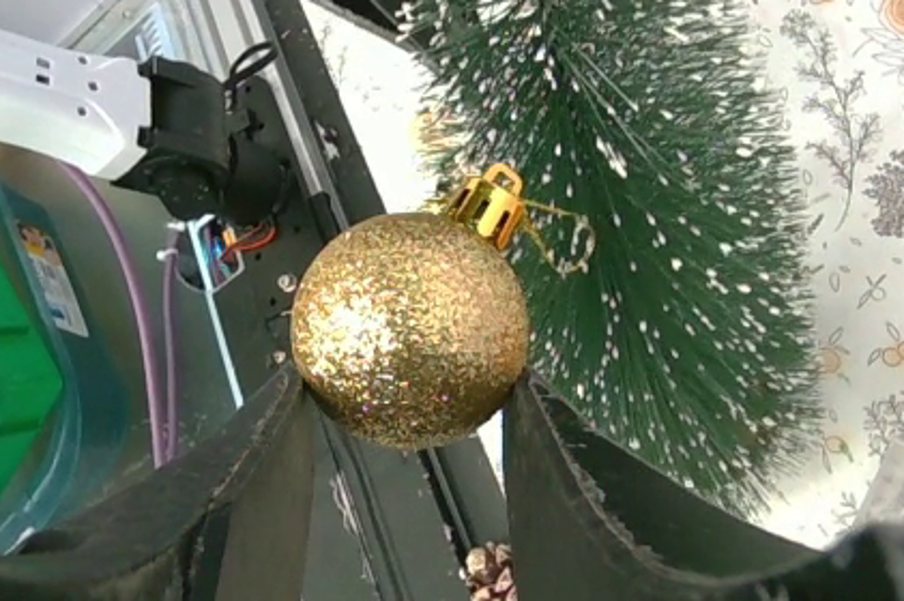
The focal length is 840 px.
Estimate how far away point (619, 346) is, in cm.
21.6
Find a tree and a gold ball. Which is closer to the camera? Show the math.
Tree: at (580, 28), depth ≈ 16.9 cm
Gold ball: at (409, 314), depth ≈ 12.0 cm
Depths: 12.0 < 16.9
Closer: gold ball
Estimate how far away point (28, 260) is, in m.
0.670
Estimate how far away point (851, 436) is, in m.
0.418
